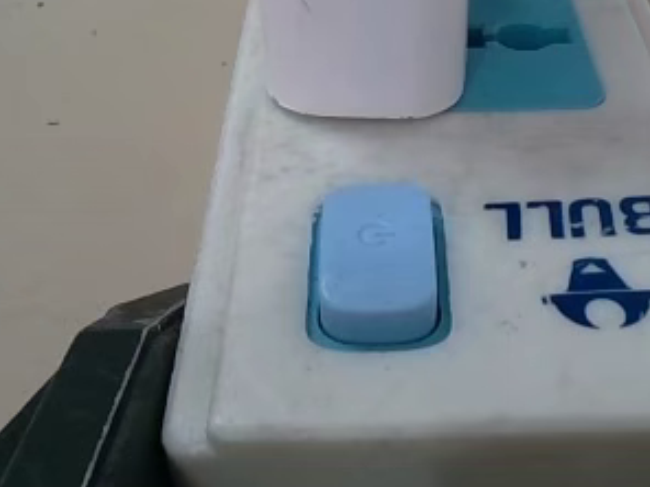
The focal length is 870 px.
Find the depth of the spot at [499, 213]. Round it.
About 8 cm.
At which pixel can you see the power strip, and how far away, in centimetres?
[589, 341], 7 cm
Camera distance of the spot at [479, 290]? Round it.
About 8 cm.
